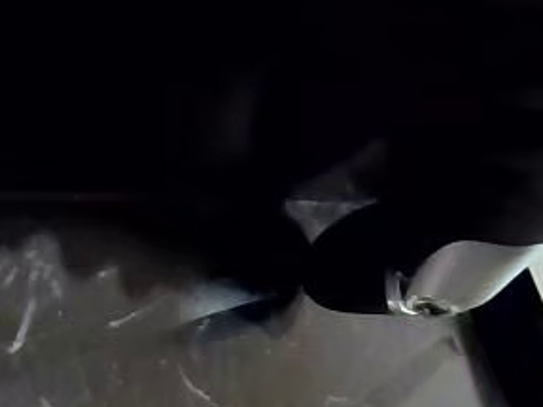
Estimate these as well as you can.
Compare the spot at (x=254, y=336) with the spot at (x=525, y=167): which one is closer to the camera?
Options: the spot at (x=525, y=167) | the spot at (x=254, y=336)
the spot at (x=525, y=167)
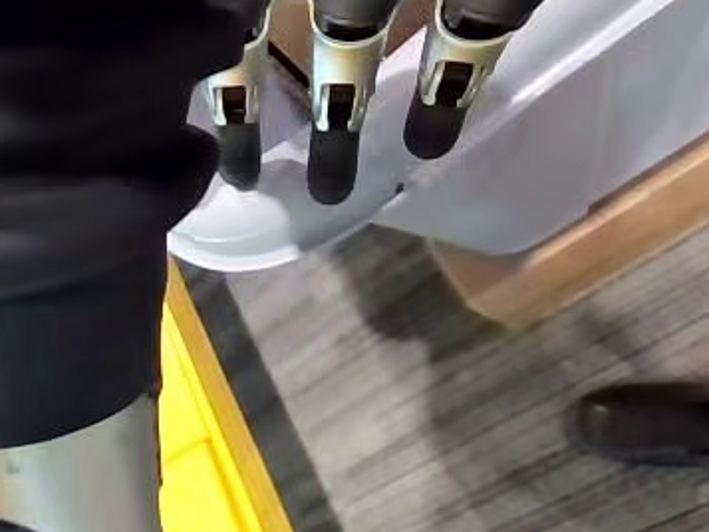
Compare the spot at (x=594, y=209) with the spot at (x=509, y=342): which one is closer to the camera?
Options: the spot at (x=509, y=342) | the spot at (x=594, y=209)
the spot at (x=594, y=209)
